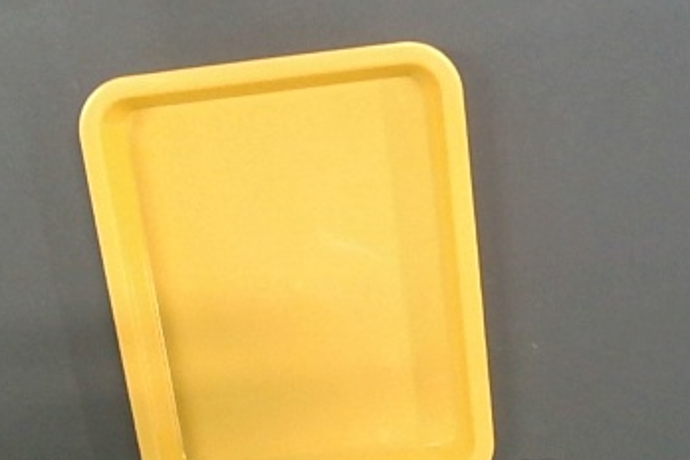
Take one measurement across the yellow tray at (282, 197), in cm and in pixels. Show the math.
True size ≈ 26.1 cm
Opposite edges: (114, 303), (477, 260)
Apparent size = sqrt((477 - 114)^2 + (303 - 260)^2) = 366 px
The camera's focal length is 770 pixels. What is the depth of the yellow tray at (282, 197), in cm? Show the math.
Distance = focal length * true size / apparent size = 770 * 26.1 / 366 = 54.9 cm
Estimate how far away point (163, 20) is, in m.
0.543
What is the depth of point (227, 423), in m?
0.601
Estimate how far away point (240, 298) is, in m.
0.581
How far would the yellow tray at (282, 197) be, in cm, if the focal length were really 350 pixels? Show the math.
Distance = focal length * true size / apparent size = 350 * 26.1 / 366 = 25.0 cm
